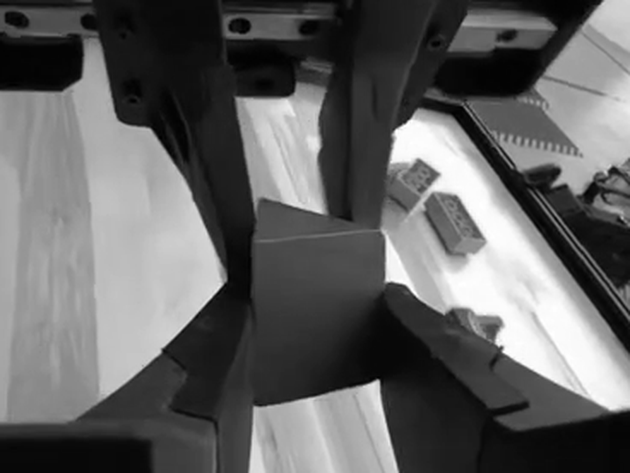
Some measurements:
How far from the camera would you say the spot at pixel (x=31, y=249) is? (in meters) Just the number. 0.336
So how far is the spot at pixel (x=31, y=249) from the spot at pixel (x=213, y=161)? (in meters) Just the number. 0.266
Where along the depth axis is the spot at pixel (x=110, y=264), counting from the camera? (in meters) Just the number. 0.356
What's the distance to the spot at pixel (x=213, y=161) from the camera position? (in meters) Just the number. 0.122
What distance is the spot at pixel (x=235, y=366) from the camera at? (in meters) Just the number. 0.076
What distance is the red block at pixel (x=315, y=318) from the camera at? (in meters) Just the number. 0.100
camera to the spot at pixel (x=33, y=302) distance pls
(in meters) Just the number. 0.313
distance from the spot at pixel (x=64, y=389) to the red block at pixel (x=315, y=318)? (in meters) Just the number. 0.241
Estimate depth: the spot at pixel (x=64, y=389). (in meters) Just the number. 0.289
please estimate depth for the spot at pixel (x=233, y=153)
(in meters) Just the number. 0.123
